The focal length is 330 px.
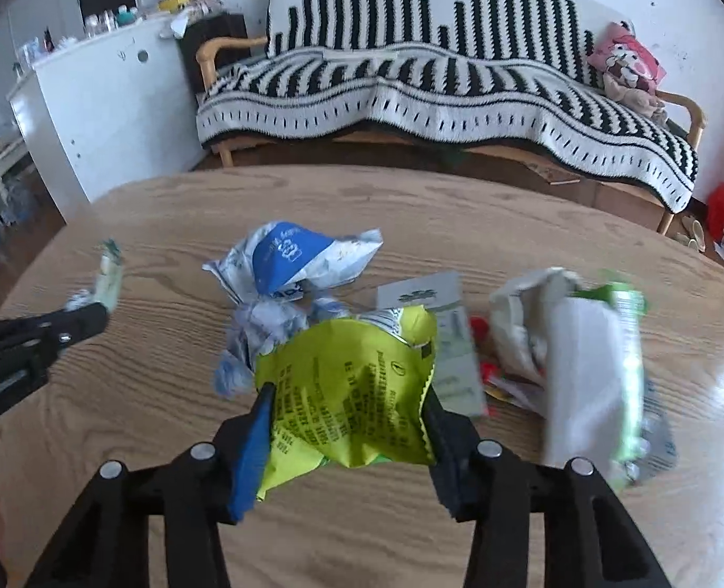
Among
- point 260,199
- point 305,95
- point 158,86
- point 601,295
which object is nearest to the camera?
point 601,295

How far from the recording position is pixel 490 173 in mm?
1201

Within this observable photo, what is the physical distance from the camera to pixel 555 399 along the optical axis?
0.428 feet

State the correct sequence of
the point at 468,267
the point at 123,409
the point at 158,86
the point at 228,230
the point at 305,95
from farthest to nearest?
the point at 158,86 > the point at 305,95 > the point at 228,230 > the point at 468,267 > the point at 123,409

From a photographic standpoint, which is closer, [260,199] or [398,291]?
[398,291]

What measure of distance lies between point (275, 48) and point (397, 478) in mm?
1503

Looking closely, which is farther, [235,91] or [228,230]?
[235,91]

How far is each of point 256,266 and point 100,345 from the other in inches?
6.70

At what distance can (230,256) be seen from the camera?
21.0cm

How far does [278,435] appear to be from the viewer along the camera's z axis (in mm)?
94

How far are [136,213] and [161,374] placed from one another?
0.932ft

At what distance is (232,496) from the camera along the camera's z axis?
2.36 inches

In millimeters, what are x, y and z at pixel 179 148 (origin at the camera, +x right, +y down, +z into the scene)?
(-882, -731, 1292)

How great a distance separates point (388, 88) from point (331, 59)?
0.921ft

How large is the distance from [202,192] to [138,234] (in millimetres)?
97

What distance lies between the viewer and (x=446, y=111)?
2.304ft

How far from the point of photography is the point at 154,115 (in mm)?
1058

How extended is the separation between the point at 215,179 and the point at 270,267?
267mm

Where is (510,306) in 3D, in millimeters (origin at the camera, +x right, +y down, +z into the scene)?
(73, 5, 146)

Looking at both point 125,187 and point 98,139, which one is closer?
point 125,187

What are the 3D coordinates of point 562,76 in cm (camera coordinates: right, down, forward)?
(77.2, -83.7, 84.0)

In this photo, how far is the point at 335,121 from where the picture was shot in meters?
0.79

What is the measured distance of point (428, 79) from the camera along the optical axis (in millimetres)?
683
